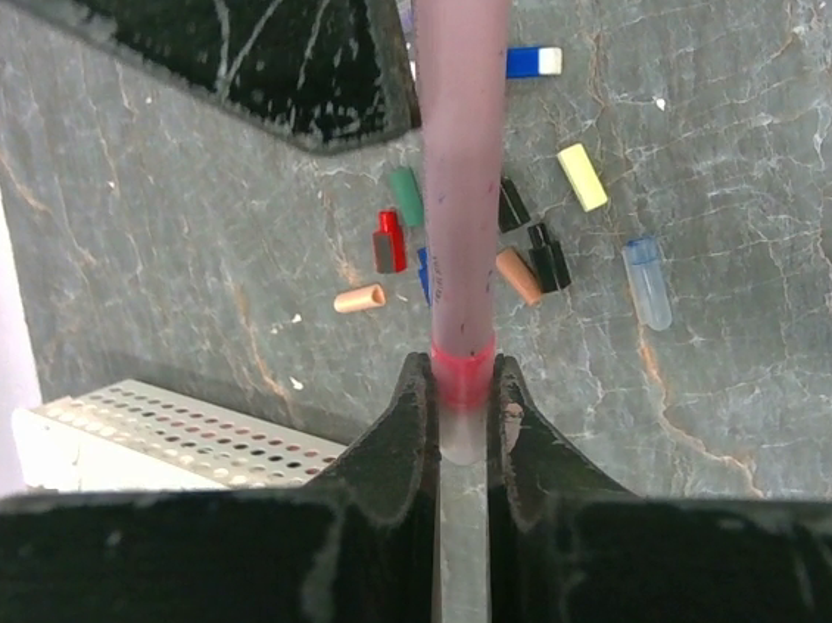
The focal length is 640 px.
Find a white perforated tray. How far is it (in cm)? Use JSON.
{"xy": [130, 436], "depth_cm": 41.0}
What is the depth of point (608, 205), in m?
0.299
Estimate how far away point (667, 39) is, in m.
0.269
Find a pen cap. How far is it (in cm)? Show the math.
Position in the image: (642, 255)
Endpoints: (638, 237), (656, 329)
Apparent span = sqrt((656 - 638)^2 + (329 - 237)^2) = 94 px
Real span: about 4.4 cm
Depth = focal length * real span / apparent span = 640 * 4.4 / 94 = 30.0 cm
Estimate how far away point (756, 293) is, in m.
0.279
